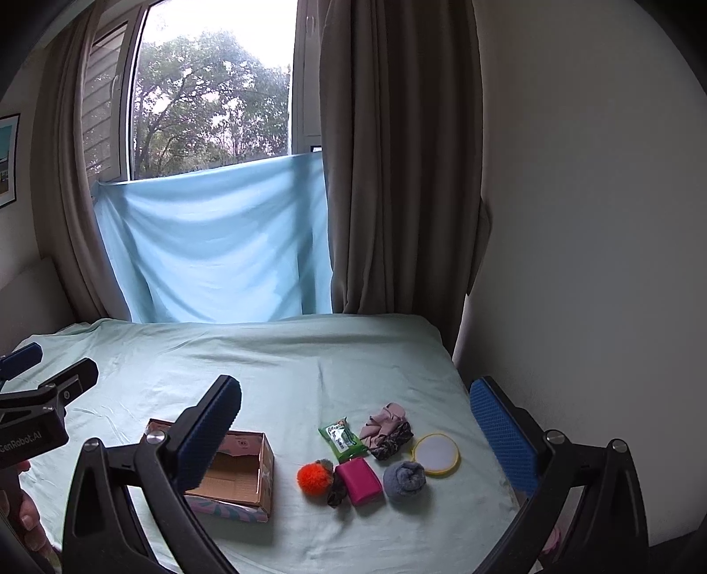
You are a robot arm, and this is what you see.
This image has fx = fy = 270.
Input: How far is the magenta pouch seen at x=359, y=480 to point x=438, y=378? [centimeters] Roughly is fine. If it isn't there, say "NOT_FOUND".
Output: 37
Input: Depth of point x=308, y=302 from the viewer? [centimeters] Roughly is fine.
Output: 118
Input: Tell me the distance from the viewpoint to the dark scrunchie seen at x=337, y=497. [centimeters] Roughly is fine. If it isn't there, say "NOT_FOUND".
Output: 40
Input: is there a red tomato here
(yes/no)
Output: No
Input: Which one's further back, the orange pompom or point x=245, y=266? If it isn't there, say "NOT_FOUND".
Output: point x=245, y=266
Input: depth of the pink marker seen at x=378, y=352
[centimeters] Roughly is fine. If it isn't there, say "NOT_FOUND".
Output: NOT_FOUND
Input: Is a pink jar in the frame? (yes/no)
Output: No
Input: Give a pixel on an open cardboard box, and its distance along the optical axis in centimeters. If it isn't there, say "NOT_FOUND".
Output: x=241, y=475, 45 centimeters
